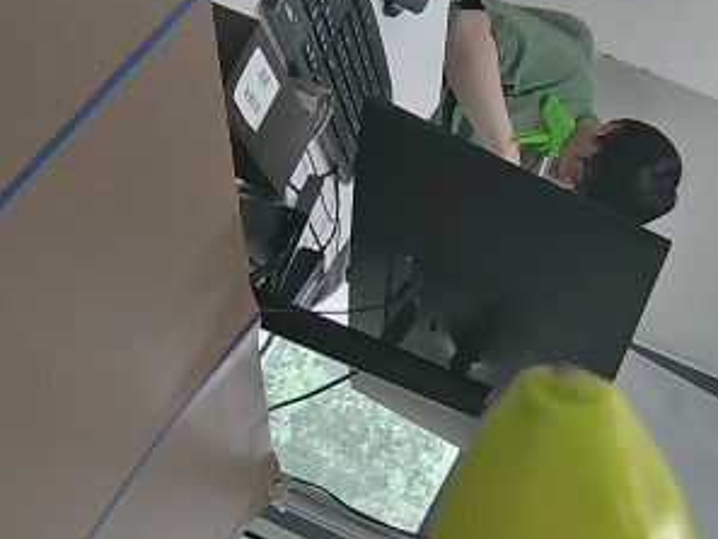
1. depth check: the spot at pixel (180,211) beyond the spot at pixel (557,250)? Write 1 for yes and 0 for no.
0
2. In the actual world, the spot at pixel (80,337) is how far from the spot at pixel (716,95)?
70.3 inches
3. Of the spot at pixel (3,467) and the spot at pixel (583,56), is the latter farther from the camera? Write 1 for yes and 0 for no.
1
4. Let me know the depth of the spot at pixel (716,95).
89.9 inches
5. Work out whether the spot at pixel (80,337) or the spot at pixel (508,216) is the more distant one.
The spot at pixel (508,216)
